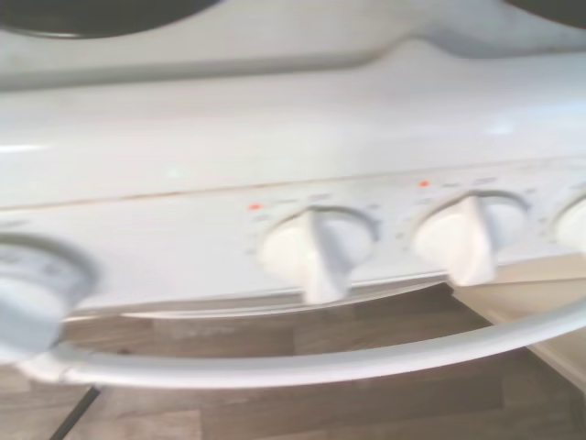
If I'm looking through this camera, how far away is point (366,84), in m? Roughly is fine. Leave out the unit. 0.20
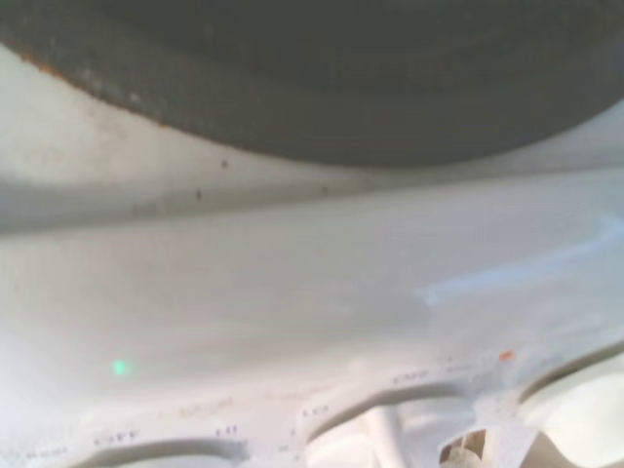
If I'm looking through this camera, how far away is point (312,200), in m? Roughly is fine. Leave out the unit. 0.12
